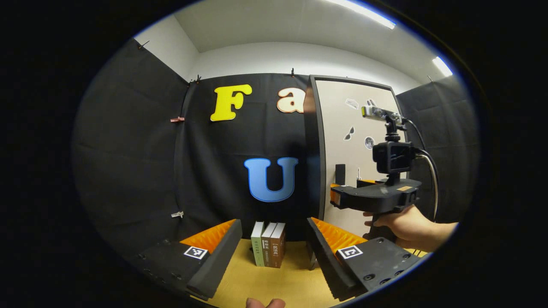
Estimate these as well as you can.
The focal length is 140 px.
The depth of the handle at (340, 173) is 36.5 cm.
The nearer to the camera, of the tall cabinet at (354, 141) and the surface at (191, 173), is the tall cabinet at (354, 141).
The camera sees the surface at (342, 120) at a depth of 39.0 cm.
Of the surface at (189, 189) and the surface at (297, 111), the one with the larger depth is the surface at (297, 111).
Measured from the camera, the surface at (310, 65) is 87.9 cm away.
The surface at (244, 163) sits 79.9 cm from the camera.
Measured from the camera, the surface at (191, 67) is 84.1 cm away.
